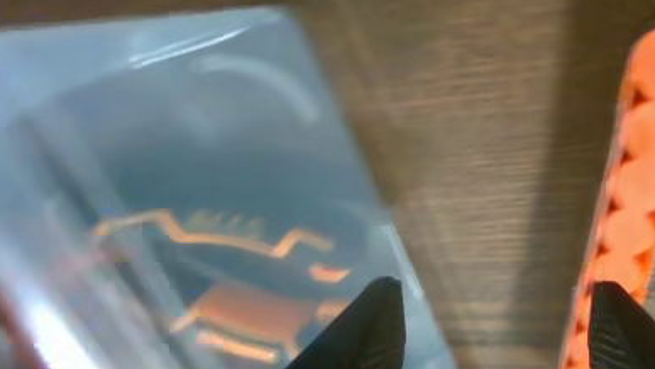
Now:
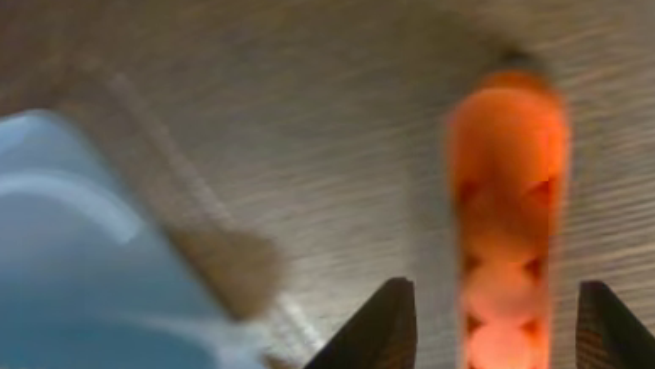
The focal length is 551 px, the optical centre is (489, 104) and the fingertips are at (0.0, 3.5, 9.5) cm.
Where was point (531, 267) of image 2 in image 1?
out of view
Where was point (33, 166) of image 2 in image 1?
[248, 52]
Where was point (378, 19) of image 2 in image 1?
out of view
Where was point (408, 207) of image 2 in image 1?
[553, 124]
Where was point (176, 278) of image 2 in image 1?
[348, 157]
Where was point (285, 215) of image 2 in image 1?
[450, 119]
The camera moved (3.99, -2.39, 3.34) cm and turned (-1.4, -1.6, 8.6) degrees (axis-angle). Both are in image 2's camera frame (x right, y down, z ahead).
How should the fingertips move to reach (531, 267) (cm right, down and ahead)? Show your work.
Match in image 1: out of view, so can't triangulate
Depth by eye ≈ 9.5 cm
Right of the camera = (x - centre x) · depth / focal length = (531 - 489) · 9.5 / 551 = 0.7 cm
Down from the camera = (y - centre y) · depth / focal length = (267 - 104) · 9.5 / 551 = 2.8 cm
Offset = (right, down, depth) - fingertips = (0.7, 2.8, 9.5) - (0.0, 3.5, 9.5) = (0.7, -0.7, 0.0) cm
Between the fingers? yes
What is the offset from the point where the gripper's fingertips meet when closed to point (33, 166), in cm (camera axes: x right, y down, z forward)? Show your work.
Match in image 1: (248, 52)
Lens distortion: small
With the camera's turn undone = (248, 52) rotated by (1.4, 1.6, -8.6) degrees = (260, 74)
Shift in x = 260 - 33 = 227 px
Pixels from centre = 260 - 489 = -229 px
Depth = (focal length · move right - pixels from centre · move ahead) / shift = (551 · 3.99 - (-229) · 3.34) / 227 = (2198.49 - (-764.86)) / 227 = 2963.35 / 227 = 13.1 cm
Right of the camera = (x - centre x) · depth / focal length = (33 - 489) · 13.1 / 551 = -10.8 cm
Down from the camera = (y - centre y) · depth / focal length = (166 - 104) · 13.1 / 551 = 1.5 cm
Offset = (right, down, depth) - fingertips = (-10.8, 1.5, 13.1) - (0.0, 3.5, 9.5) = (-10.8, -2.0, 3.6) cm
Between the fingers? no
